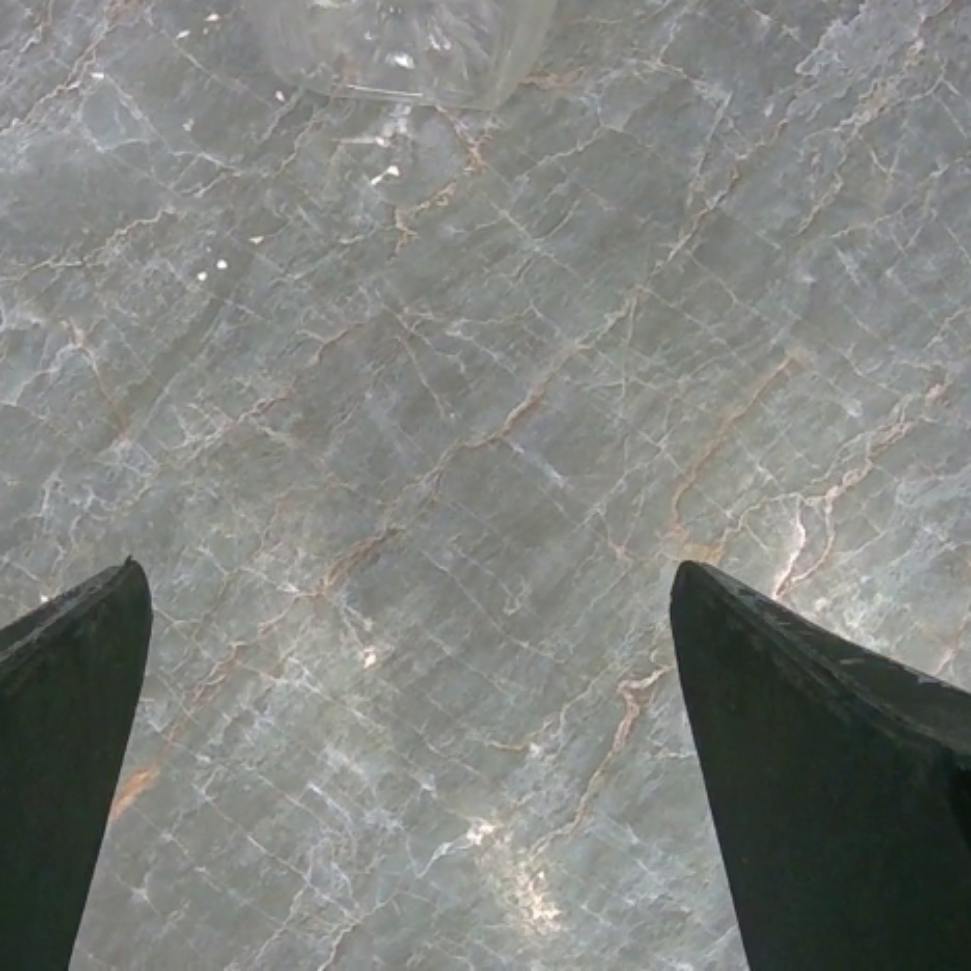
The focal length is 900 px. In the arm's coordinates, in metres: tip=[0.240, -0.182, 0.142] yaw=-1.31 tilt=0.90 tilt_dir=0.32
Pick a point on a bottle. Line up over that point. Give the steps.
Bottle: at (409, 38)
Where the gripper would land: (444, 542)
Offset right in the image: about -0.010 m
Offset up in the image: about 0.156 m
Image right, in the arm's axes = (cos(yaw), sin(yaw)) = (cos(-1.31), sin(-1.31)) = (0.258, -0.966)
Image up, in the arm's axes = (-sin(yaw), cos(yaw)) = (0.966, 0.258)
Move = offset right * image right + offset up * image up = -0.010 * (0.258, -0.966) + 0.156 * (0.966, 0.258) = (0.148, 0.050) m
New position = tip + move = (0.240, -0.182) + (0.148, 0.050) = (0.388, -0.132) m
Length of the move = sqrt(0.148^2 + 0.050^2) = 0.156 m
Lined up before the move (within 0.02 m)? 0.156 >= 0.02, so no
